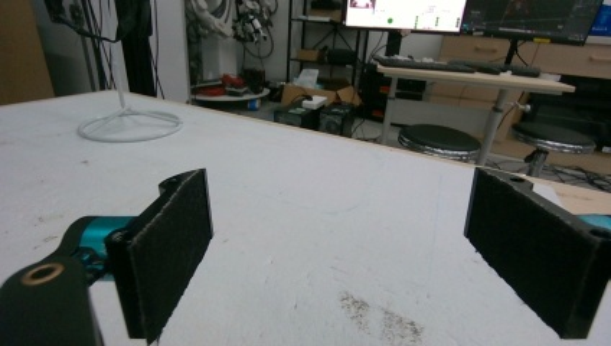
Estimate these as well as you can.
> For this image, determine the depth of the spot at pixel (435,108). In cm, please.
roughly 182.8 centimetres
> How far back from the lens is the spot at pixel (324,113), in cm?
roughly 185.9 centimetres
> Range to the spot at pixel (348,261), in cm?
roughly 23.4 centimetres
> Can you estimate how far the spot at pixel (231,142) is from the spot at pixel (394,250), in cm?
roughly 27.6 centimetres
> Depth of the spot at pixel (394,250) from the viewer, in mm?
roughly 250 millimetres
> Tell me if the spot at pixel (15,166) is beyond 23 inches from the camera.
no
